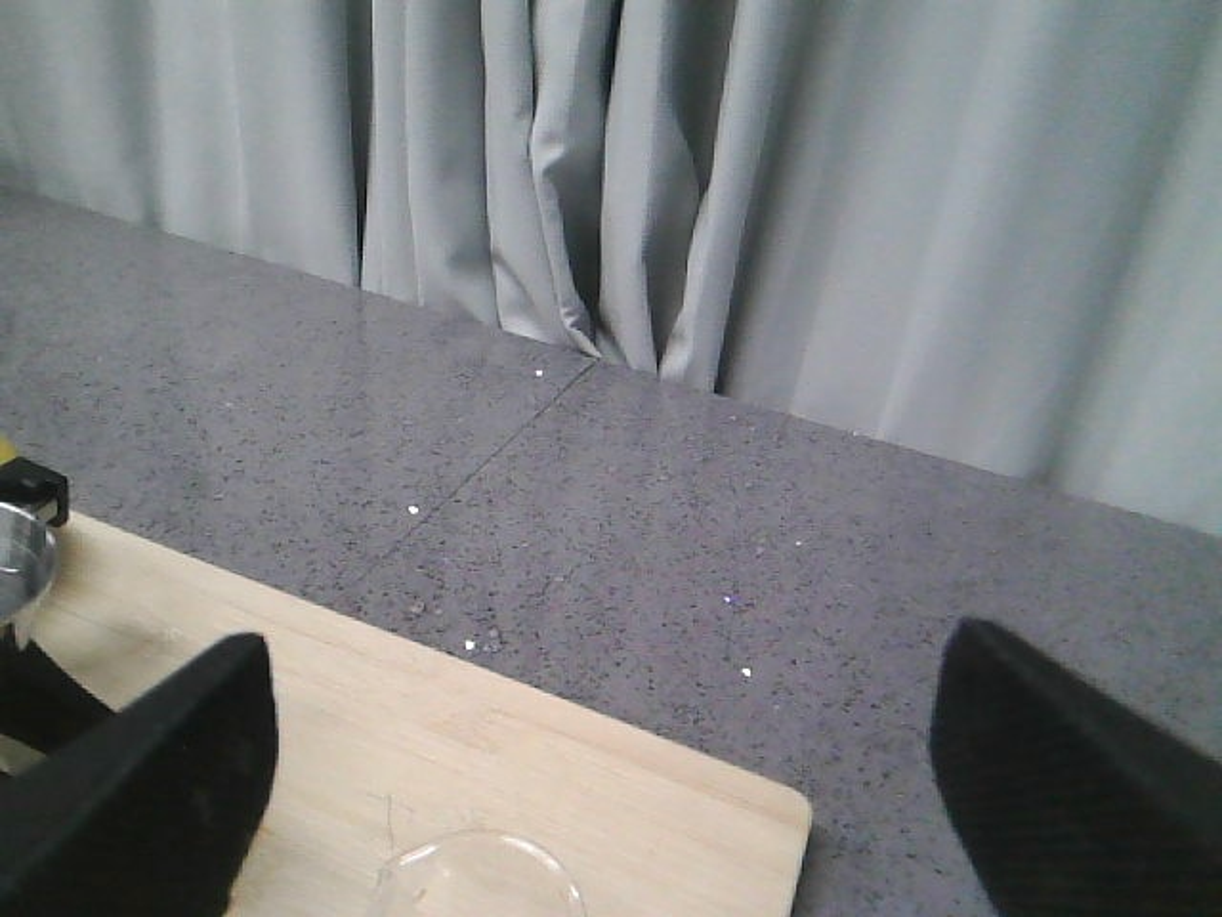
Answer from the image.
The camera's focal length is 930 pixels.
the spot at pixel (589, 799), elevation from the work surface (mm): 19
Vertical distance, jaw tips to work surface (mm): 195
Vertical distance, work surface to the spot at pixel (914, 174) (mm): 164
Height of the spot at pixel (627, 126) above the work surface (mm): 164
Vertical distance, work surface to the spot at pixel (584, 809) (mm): 18
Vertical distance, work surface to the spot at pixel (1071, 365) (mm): 78
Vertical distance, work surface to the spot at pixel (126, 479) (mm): 0
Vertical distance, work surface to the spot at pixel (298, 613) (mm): 18
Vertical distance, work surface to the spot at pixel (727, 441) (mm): 0
